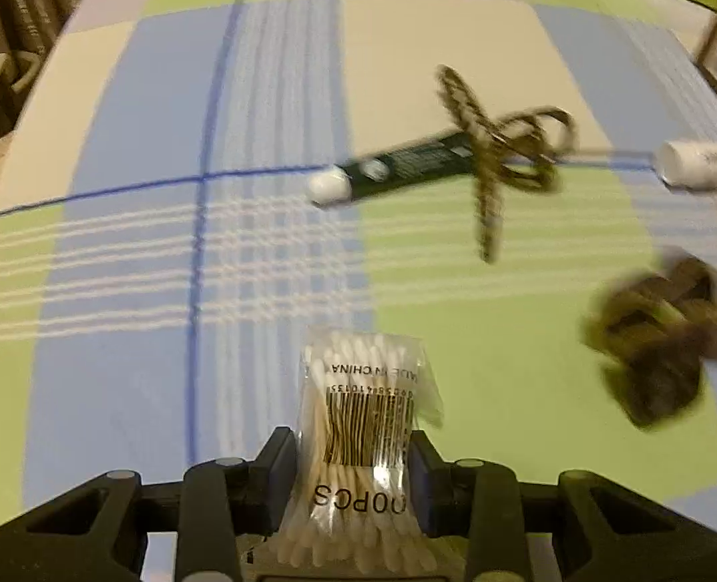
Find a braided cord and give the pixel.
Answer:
(498, 151)

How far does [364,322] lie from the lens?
0.192 metres

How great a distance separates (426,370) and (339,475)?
0.183 feet

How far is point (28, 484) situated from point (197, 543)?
0.139m

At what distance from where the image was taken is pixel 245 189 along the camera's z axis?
22.2 centimetres

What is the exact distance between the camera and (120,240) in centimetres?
20.8

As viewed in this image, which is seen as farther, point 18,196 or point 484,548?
point 18,196

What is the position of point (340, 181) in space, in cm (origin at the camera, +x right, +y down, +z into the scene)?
(-0.8, -4.7, 21.2)

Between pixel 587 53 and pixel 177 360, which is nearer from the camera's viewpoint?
pixel 177 360

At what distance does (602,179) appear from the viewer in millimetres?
235

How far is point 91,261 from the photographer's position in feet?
0.662

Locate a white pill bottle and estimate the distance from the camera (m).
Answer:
(695,164), 0.223 m

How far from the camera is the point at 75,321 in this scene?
188 mm

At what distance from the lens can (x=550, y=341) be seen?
0.190 meters

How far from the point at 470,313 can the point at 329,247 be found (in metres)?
0.064

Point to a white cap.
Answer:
[330,187]

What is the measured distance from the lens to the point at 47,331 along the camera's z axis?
0.185m

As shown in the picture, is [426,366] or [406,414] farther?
[426,366]

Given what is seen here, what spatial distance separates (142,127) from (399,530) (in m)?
0.232

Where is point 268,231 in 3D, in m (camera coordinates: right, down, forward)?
(-0.039, -0.026, 0.211)
